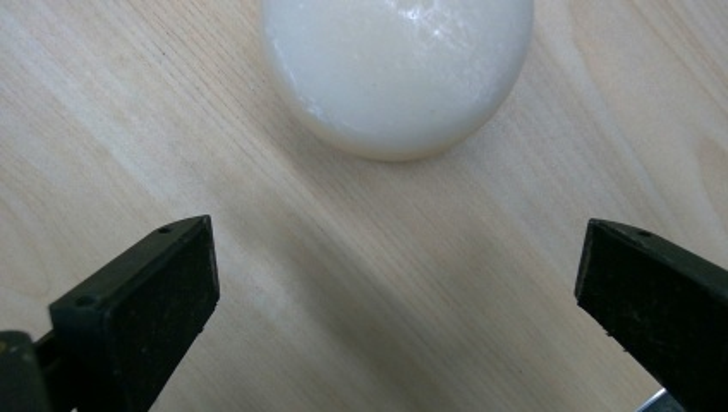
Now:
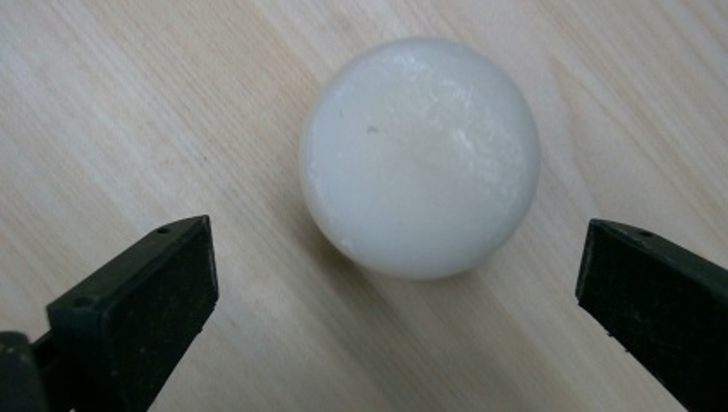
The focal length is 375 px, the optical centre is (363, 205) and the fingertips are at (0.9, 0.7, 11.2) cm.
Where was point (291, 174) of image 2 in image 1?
[259, 67]
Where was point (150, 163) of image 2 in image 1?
[102, 61]
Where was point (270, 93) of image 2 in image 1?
out of view
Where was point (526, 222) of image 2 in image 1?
[513, 101]
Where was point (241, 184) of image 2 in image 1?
[205, 81]
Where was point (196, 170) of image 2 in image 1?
[155, 68]
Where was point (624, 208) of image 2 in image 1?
[629, 95]
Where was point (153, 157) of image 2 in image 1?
[105, 53]
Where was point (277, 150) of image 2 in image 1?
[242, 40]
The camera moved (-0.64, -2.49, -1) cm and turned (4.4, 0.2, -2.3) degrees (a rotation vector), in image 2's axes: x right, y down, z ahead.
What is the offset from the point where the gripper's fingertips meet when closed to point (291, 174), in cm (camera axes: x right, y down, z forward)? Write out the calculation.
Same point in image 1: (259, 67)
Lens distortion: small
Without the rotation = (259, 67) rotated by (-4.4, -0.2, 2.3) degrees = (265, 95)
Parallax in y = 95 - 174 = -79 px
Pixels from centre = 95 - 205 = -110 px
Depth = (focal length * move down - pixels from centre * move ahead) / parallax = (375 * (-2.49) - (-110) * (-1)) / (-79) = (-933.75 - 110) / (-79) = -1043.75 / (-79) = 13.2 cm
Right of the camera = (x - centre x) * depth / focal length = (291 - 363) * 13.2 / 375 = -2.5 cm
Down from the camera = (y - centre y) * depth / focal length = (174 - 205) * 13.2 / 375 = -1.1 cm
From the fingertips = (right, down, depth) - fingertips = (-2.5, -1.1, 13.2) - (0.9, 0.7, 11.2) = (-3.4, -1.8, 2.0) cm
Would the fingertips close on that exact spot? no
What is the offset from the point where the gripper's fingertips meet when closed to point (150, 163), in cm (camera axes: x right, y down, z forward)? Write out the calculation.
Same point in image 1: (102, 61)
Lens distortion: small
Without the rotation = (102, 61) rotated by (-4.4, -0.2, 2.3) degrees = (112, 83)
Parallax in y = 83 - 163 = -80 px
Pixels from centre = 83 - 205 = -122 px
Depth = (focal length * move down - pixels from centre * move ahead) / parallax = (375 * (-2.49) - (-122) * (-1)) / (-80) = (-933.75 - 122) / (-80) = -1055.75 / (-80) = 13.2 cm
Right of the camera = (x - centre x) * depth / focal length = (150 - 363) * 13.2 / 375 = -7.5 cm
Down from the camera = (y - centre y) * depth / focal length = (163 - 205) * 13.2 / 375 = -1.5 cm
From the fingertips = (right, down, depth) - fingertips = (-7.5, -1.5, 13.2) - (0.9, 0.7, 11.2) = (-8.4, -2.2, 2.0) cm
Would the fingertips close on that exact spot? no
